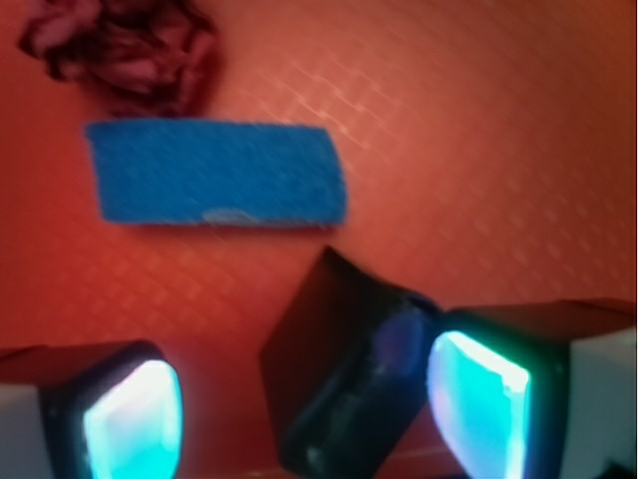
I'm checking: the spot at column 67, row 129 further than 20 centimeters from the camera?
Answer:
No.
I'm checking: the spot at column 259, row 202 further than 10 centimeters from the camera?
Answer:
No.
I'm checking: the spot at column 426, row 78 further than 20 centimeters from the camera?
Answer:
No.
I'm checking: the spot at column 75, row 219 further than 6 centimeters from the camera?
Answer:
Yes.
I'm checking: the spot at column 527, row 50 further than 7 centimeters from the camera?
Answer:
Yes.
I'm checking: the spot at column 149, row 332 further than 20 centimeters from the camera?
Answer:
No.
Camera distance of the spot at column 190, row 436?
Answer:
About 11 centimeters.
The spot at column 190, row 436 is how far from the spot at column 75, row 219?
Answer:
My estimate is 8 centimeters.
